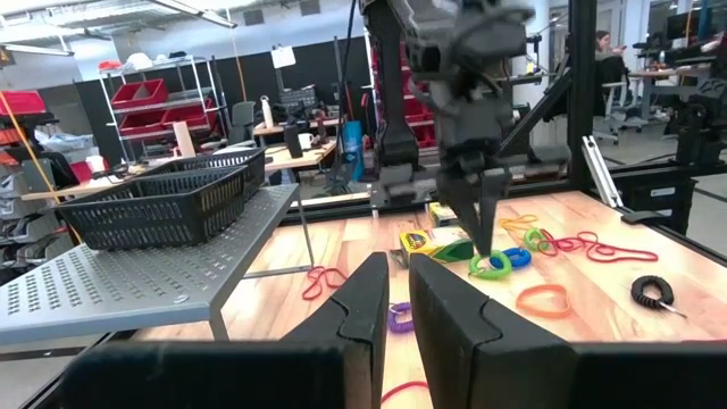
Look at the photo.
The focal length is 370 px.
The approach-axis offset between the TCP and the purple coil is 237 millimeters.
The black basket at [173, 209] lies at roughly 336 millimeters from the camera.
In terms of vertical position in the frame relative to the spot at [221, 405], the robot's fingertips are further up.
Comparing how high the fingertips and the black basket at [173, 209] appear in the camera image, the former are lower.
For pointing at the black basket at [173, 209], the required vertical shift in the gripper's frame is down.
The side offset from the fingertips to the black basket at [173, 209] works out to 188 millimeters to the left.
